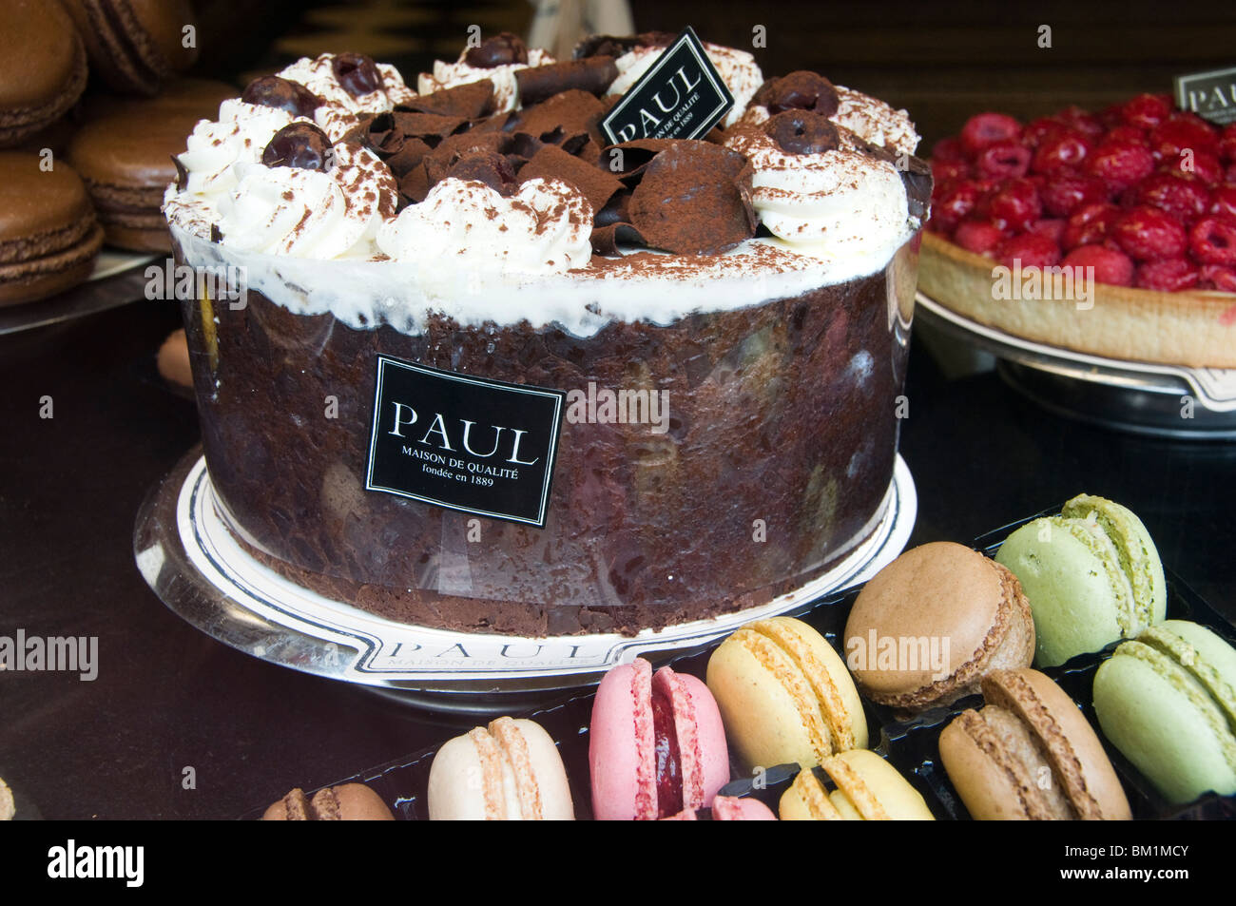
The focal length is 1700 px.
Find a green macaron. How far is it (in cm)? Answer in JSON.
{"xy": [1087, 577], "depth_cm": 47.7}
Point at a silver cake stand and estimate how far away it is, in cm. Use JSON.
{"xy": [418, 653], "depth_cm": 47.8}
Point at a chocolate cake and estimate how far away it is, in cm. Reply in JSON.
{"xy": [567, 300], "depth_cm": 44.5}
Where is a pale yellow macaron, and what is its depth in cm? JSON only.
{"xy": [785, 695], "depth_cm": 44.2}
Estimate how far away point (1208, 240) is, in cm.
63.9
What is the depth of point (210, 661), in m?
0.521
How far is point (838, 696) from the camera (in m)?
0.446
